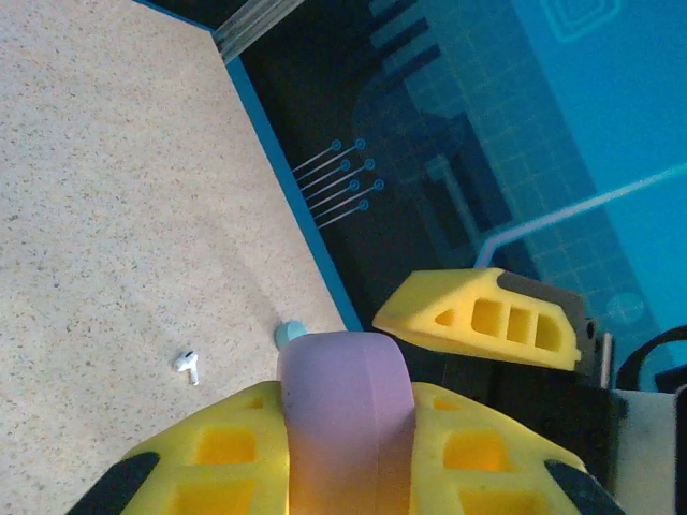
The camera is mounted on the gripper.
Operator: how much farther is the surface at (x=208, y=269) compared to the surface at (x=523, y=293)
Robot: Close to 13.6 inches.
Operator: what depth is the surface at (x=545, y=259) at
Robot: Estimated at 23.6 inches.
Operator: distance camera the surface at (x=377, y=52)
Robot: 25.2 inches or so.
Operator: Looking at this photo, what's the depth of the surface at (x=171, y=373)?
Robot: Roughly 15.2 inches from the viewpoint.
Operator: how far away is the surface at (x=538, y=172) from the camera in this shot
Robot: Roughly 22.9 inches from the viewpoint.
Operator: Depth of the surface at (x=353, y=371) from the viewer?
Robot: That's 3.1 inches.
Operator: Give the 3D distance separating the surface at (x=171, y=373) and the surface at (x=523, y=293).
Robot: Just about 13.7 inches.
